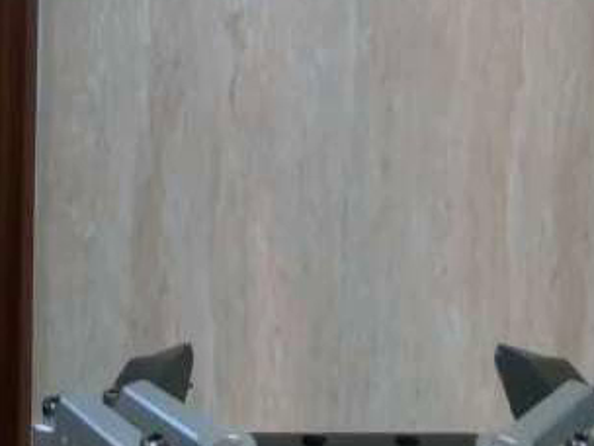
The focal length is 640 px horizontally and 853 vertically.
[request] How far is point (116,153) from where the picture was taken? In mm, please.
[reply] I'd estimate 486 mm.
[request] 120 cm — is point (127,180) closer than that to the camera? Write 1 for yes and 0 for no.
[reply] 1
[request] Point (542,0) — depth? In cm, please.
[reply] It's 46.6 cm away.
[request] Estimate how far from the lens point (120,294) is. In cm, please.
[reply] 49.9 cm.
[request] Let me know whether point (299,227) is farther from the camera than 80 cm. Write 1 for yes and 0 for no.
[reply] 0
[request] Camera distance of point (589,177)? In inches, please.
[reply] I'd say 18.9 in.
